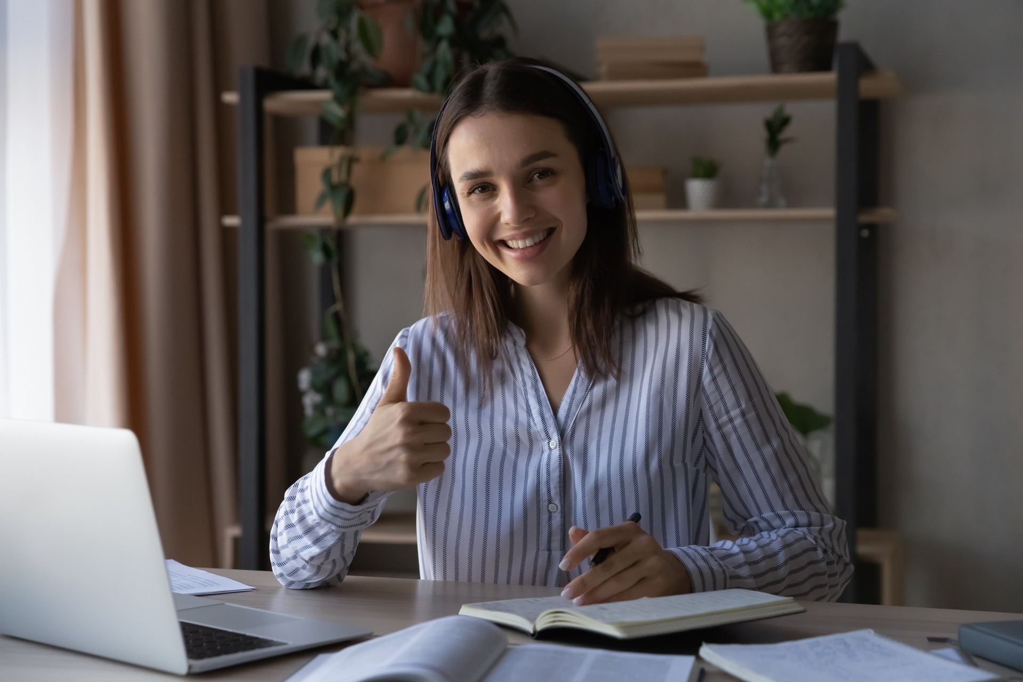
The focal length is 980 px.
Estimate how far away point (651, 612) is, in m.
0.902
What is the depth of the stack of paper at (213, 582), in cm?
118.2
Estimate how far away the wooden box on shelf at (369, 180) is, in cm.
253.3
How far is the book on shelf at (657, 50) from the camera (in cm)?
235.0
